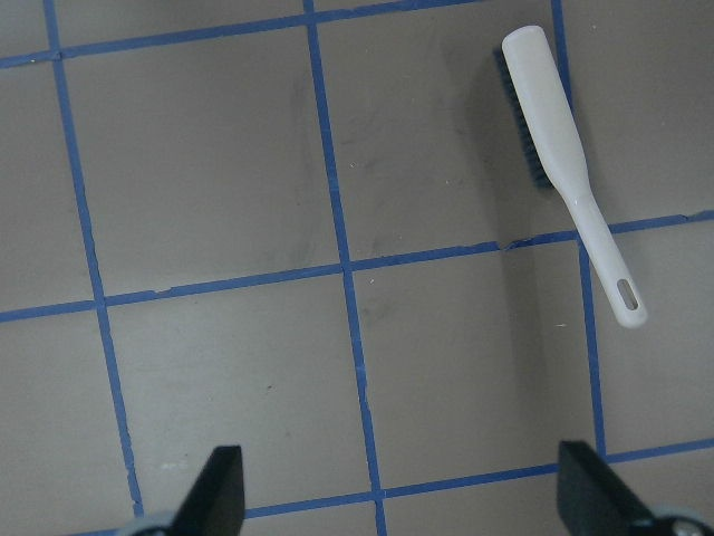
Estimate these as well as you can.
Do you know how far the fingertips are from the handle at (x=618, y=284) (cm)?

35.0 cm.

